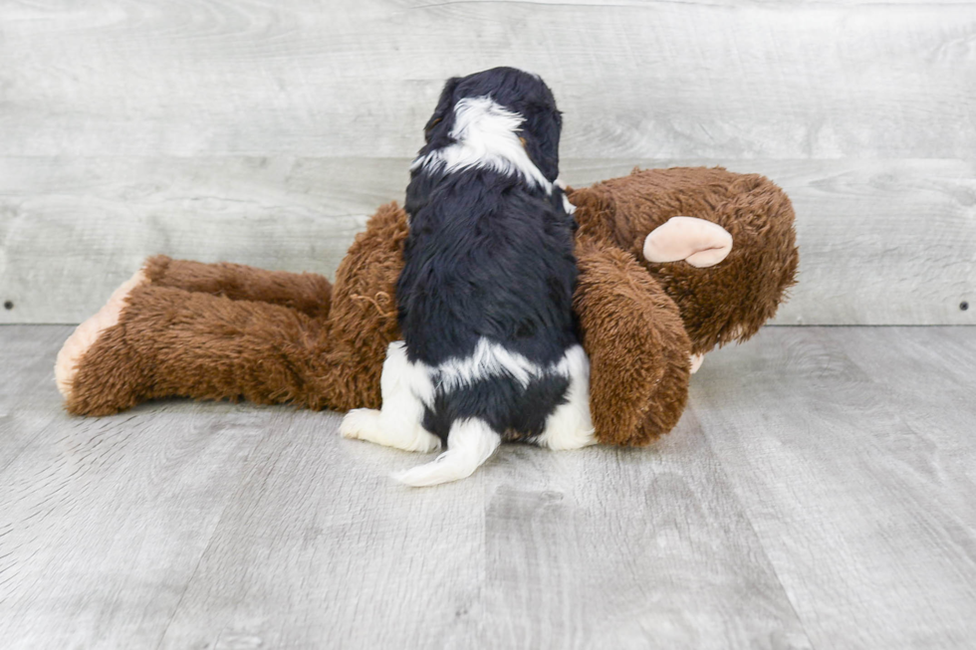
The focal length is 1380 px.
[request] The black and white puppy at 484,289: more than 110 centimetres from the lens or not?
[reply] no
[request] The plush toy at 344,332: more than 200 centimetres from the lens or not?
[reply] no
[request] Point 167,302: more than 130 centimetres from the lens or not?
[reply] no
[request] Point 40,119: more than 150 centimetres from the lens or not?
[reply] no
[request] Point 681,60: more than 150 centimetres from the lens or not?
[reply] no
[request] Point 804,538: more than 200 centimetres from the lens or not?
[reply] no
